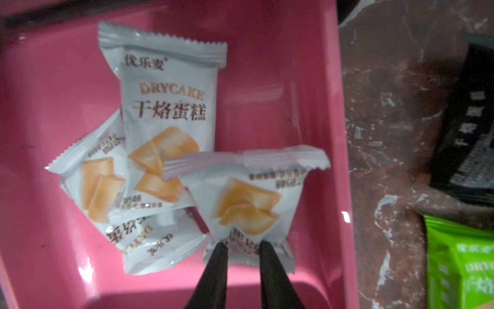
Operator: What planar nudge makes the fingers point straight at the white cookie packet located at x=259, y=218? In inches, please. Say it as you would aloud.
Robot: Zero inches right / one inch up
